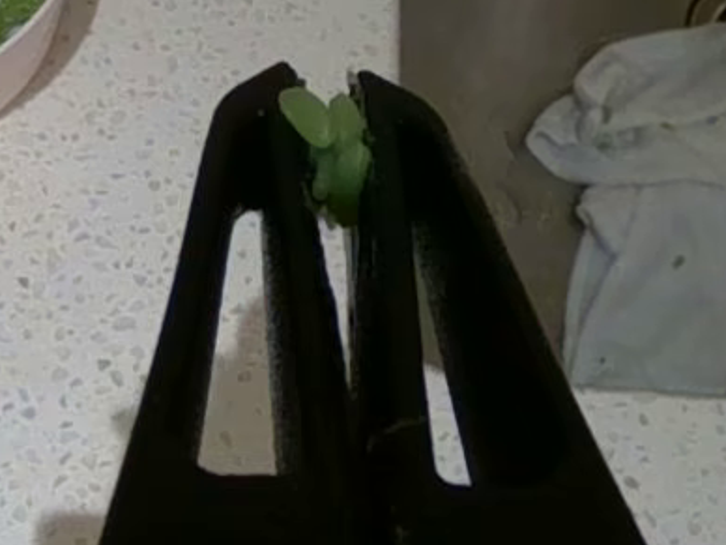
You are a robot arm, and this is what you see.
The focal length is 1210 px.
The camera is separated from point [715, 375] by 54.3 cm.
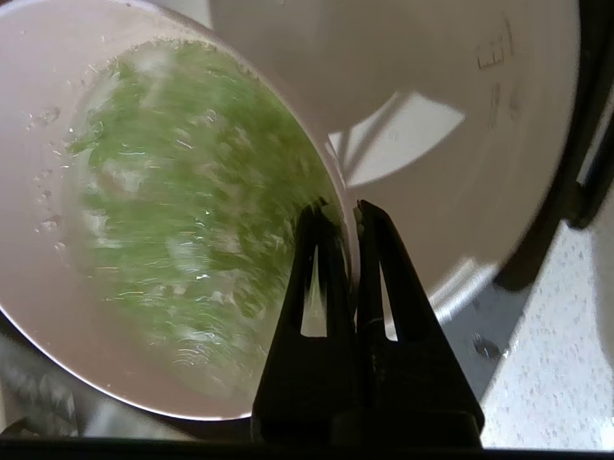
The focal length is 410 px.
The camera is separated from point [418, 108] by 25.6 cm.
